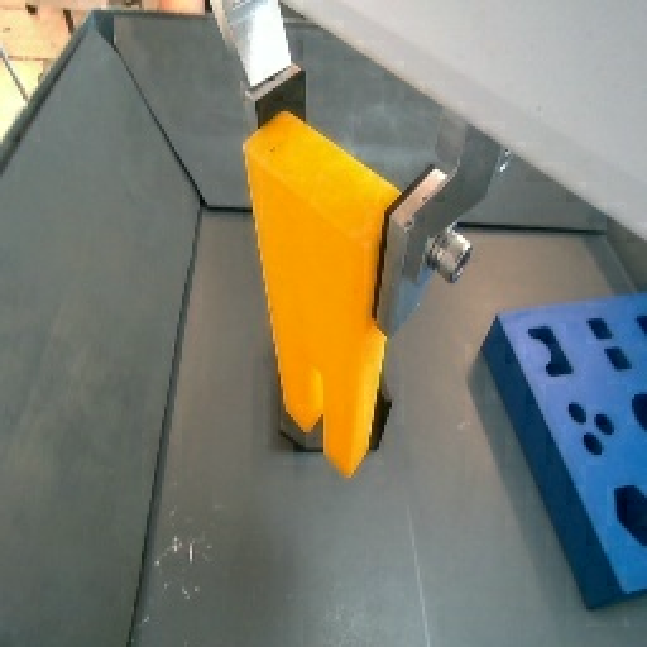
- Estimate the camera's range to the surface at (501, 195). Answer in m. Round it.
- 0.61 m
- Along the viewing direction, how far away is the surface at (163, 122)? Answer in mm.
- 570 mm
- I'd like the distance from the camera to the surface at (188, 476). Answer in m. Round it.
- 0.39 m
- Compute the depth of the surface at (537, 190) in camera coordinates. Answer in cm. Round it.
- 61 cm
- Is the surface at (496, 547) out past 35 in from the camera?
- no
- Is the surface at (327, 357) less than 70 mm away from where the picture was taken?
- no
